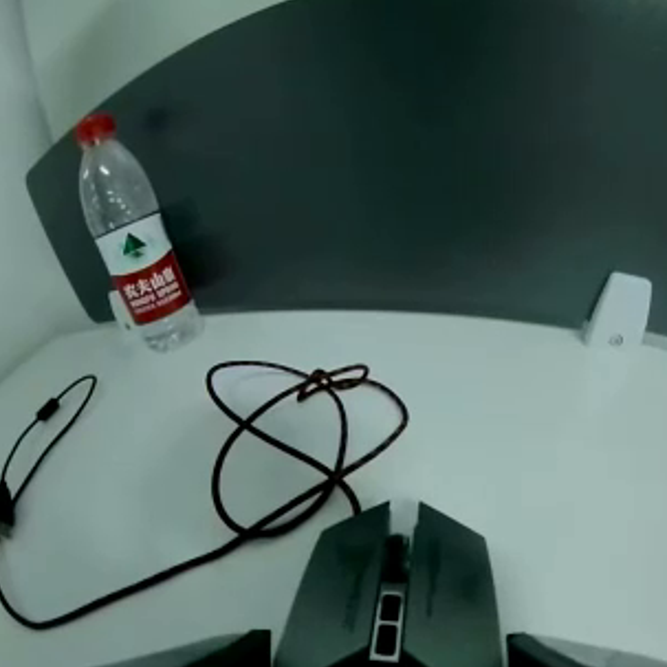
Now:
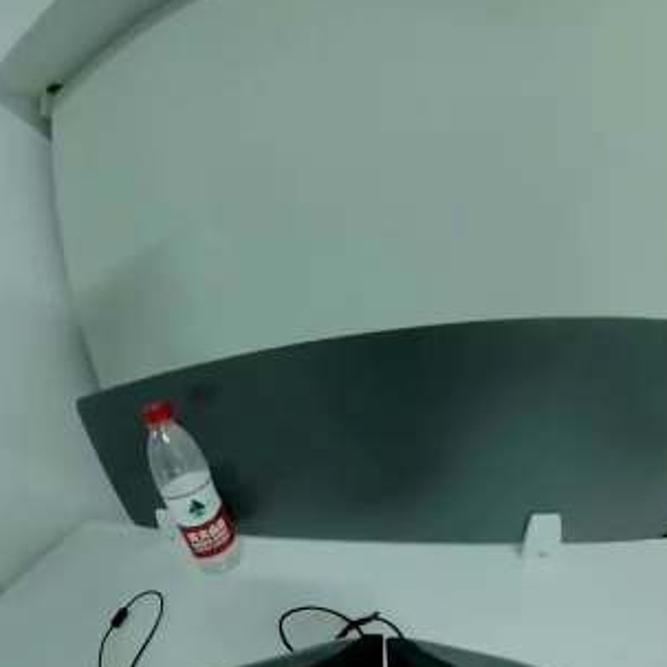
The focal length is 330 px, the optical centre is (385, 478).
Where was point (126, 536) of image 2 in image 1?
[86, 340]
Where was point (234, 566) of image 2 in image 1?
[188, 340]
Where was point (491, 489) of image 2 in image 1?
[561, 223]
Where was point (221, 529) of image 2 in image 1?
[168, 282]
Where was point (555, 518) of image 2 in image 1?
[644, 285]
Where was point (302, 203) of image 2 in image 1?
out of view
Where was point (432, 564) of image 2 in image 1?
[457, 337]
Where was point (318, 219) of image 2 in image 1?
out of view
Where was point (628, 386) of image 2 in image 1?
out of view
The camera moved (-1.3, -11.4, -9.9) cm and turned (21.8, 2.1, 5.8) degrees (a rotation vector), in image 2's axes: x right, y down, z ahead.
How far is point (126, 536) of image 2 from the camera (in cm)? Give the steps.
Same point in image 1: (86, 340)
Lens distortion: too large to triangulate
Depth ~ 49.0 cm
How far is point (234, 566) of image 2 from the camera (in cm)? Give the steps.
Same point in image 1: (188, 340)
Lens distortion: too large to triangulate
Depth ~ 39.7 cm
